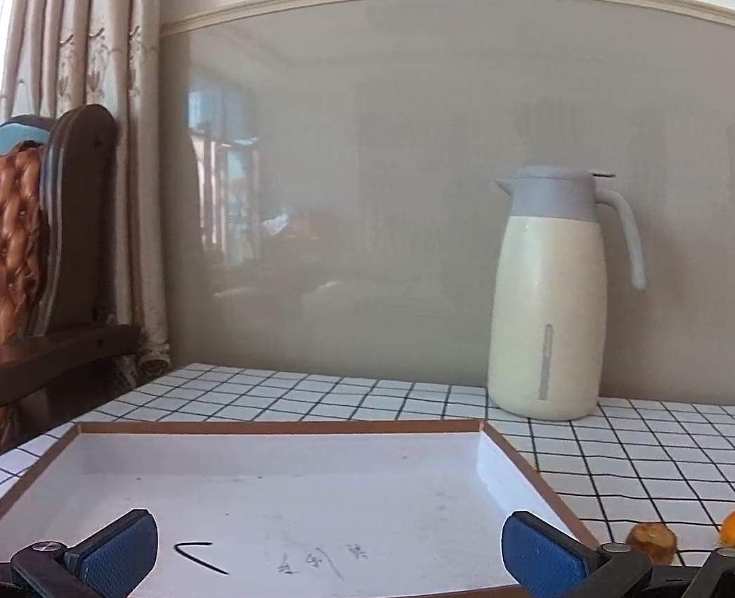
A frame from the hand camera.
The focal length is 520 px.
what depth is the point at (x=95, y=547) at
The point at (x=95, y=547) appears at a camera distance of 90 mm.
Does the point at (x=459, y=430) or the point at (x=700, y=433) sit farther from the camera?
Between the point at (x=459, y=430) and the point at (x=700, y=433), the more distant from the lens is the point at (x=700, y=433).
From where the camera sits, does the point at (x=714, y=121) lie nearer than the point at (x=143, y=101)? Yes or no?
Yes
